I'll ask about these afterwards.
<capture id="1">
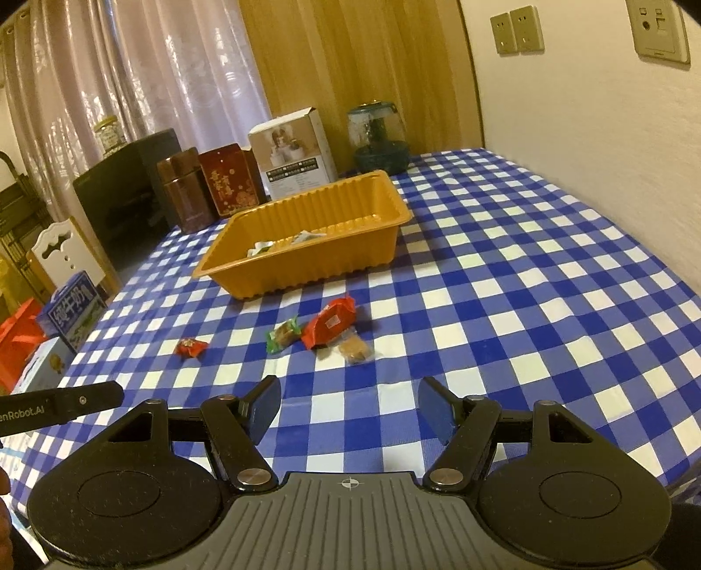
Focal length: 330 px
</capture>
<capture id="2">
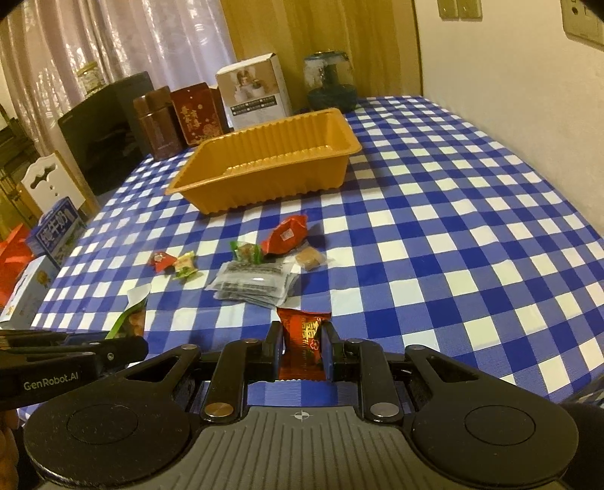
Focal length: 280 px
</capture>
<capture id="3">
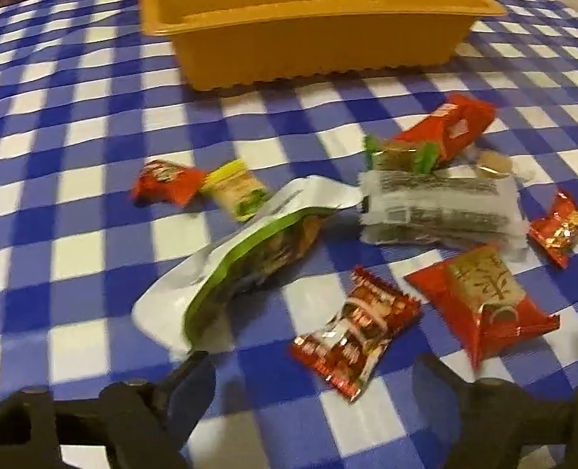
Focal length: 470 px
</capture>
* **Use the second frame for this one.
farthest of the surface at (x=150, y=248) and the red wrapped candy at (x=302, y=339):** surface at (x=150, y=248)
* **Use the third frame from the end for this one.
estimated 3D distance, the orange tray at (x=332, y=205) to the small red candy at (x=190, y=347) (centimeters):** 32.2
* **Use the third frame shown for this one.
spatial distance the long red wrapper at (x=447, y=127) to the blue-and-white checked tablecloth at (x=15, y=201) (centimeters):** 26.5
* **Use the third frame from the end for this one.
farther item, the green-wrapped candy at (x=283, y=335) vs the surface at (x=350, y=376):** green-wrapped candy at (x=283, y=335)
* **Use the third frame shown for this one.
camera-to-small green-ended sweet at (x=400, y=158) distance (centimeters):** 25.4
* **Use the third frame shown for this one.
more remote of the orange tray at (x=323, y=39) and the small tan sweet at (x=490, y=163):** orange tray
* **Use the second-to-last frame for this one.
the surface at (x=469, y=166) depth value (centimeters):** 37.7
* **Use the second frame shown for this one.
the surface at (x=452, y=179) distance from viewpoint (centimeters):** 35.7
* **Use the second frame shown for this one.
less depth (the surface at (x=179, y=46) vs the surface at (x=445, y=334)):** surface at (x=445, y=334)
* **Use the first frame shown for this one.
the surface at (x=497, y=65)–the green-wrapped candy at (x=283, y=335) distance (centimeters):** 69.4
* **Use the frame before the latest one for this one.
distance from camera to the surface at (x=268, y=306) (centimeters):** 26.1
